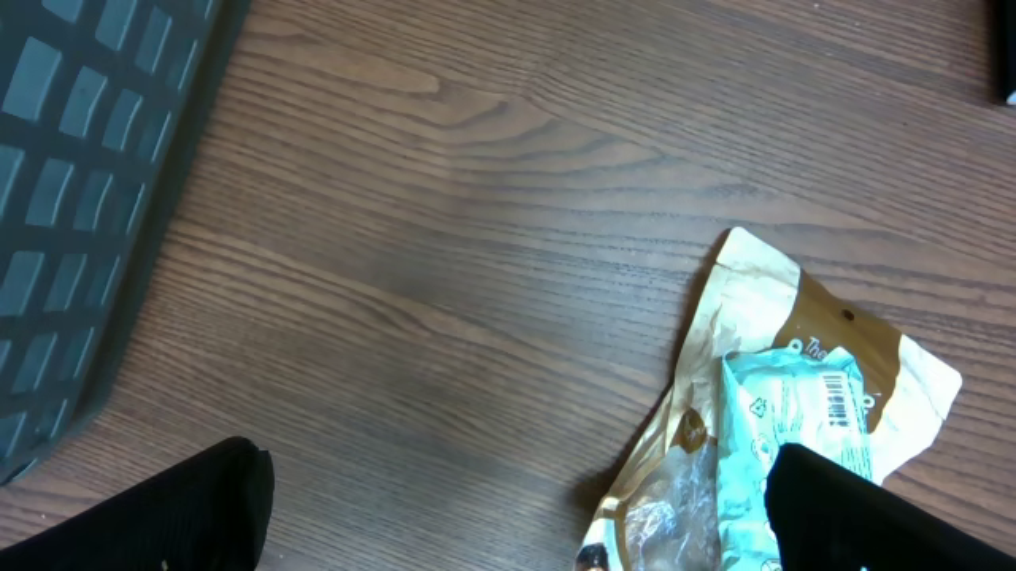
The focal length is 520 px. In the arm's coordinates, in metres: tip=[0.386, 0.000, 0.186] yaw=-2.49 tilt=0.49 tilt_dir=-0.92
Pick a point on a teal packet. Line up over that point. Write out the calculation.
Teal packet: pixel (791, 398)
Spot straight below the gripper: (507, 358)
Offset right in the image ≈ 0.133 m
Offset up in the image ≈ -0.012 m
Image right, in the arm's axes = (cos(yaw), sin(yaw)) = (cos(-2.49), sin(-2.49)) = (-0.795, -0.606)
Image up, in the arm's axes = (-sin(yaw), cos(yaw)) = (0.606, -0.795)
Move = offset right · image right + offset up · image up = 0.133 · (-0.795, -0.606) + (-0.012) · (0.606, -0.795) = (-0.113, -0.071) m
Target = tip + move = (0.386, 0.000) + (-0.113, -0.071) = (0.273, -0.071) m
Distance to move = √((-0.113)² + (-0.071)²) = 0.133 m
Lined up to begin with (within 0.02 m)? 0.133 ≥ 0.02, so no
